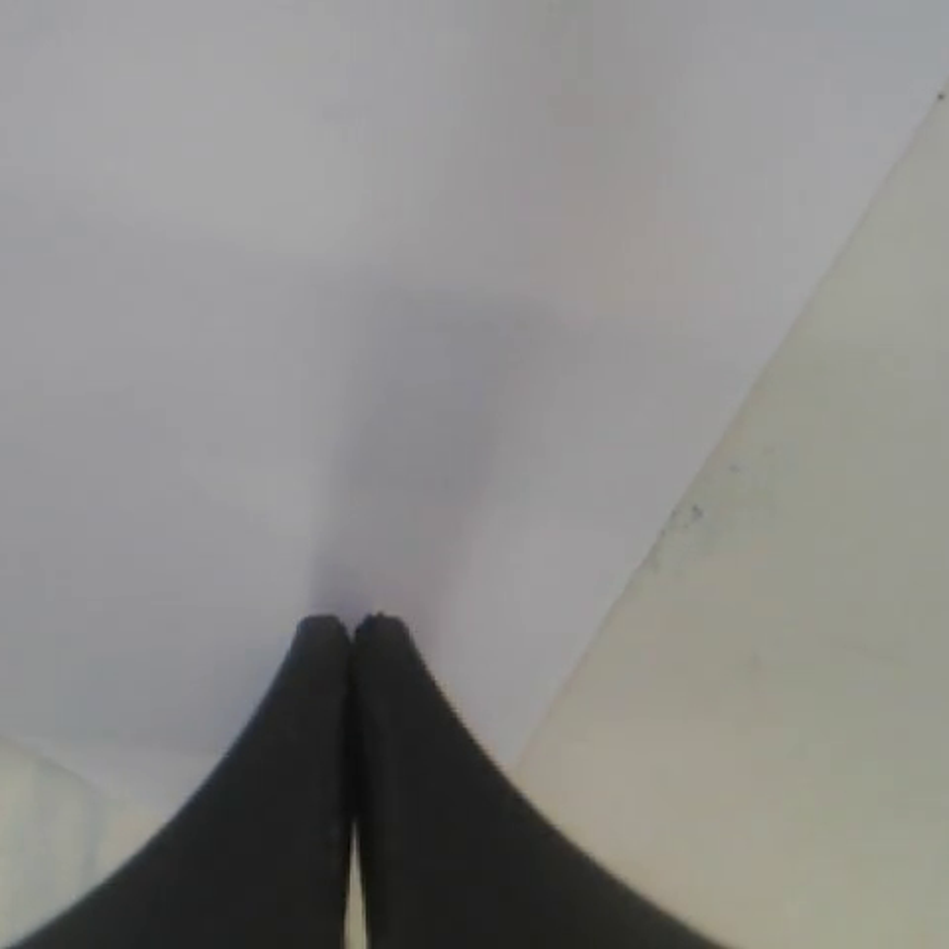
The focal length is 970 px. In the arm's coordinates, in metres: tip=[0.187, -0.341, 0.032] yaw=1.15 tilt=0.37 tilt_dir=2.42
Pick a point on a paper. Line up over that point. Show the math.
Paper: pixel (153, 331)
Going straight down, the gripper lands at: (340, 670)
Error right in the picture ≈ -0.024 m
Error up in the picture ≈ 0.045 m
Picture right, in the arm's axes = (cos(yaw), sin(yaw)) = (cos(1.15), sin(1.15)) = (0.408, 0.913)
Picture up, in the arm's axes = (-sin(yaw), cos(yaw)) = (-0.913, 0.408)
Move = error right × picture right + error up × picture up = -0.024 × (0.408, 0.913) + 0.045 × (-0.913, 0.408) = (-0.051, -0.004) m
Goal = tip + move = (0.187, -0.341) + (-0.051, -0.004) = (0.136, -0.345) m
Length of the move = √((-0.051)² + (-0.004)²) = 0.051 m
Lined up before the move (within 0.02 m)? 0.051 ≥ 0.02, so no
